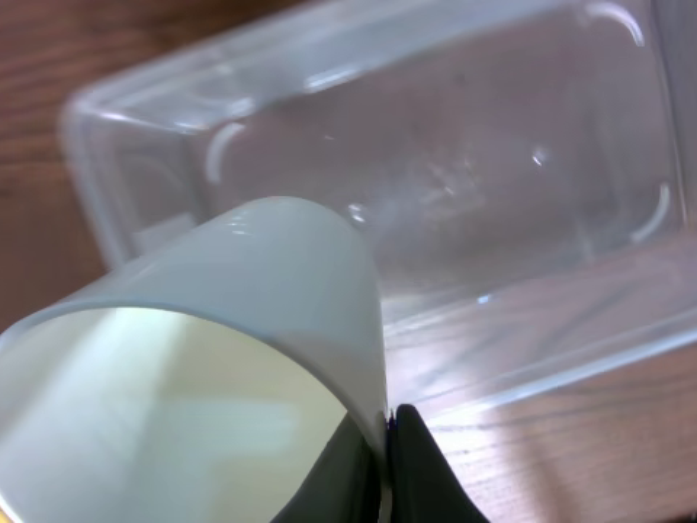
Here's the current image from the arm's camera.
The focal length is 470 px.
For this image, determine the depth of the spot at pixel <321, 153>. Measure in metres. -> 0.284
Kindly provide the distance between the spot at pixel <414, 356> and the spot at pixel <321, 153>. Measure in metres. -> 0.146
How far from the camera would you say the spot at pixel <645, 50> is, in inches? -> 10.6
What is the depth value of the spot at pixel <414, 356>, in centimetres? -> 31.5
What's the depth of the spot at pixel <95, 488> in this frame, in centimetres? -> 9.8
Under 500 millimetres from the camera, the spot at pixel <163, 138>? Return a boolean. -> true
